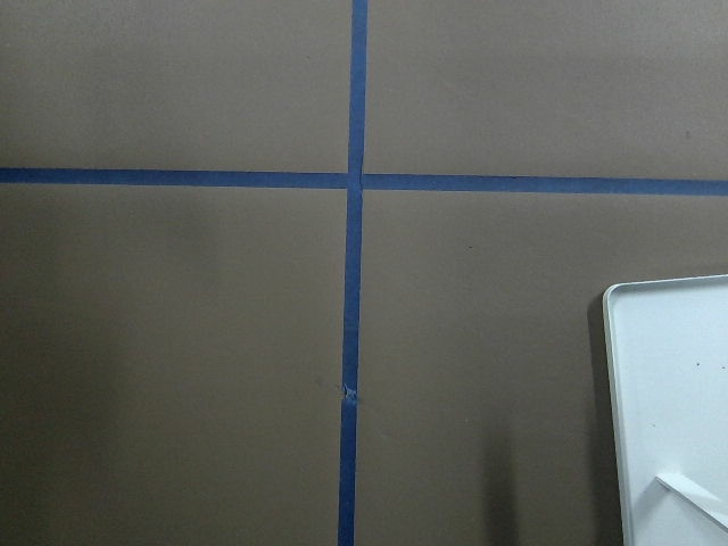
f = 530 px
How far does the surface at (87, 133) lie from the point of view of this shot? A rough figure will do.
approximately 34 cm
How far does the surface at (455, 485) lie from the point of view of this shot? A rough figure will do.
approximately 32 cm
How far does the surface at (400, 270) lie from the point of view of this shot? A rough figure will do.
approximately 33 cm
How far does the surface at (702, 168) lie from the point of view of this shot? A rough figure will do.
approximately 32 cm
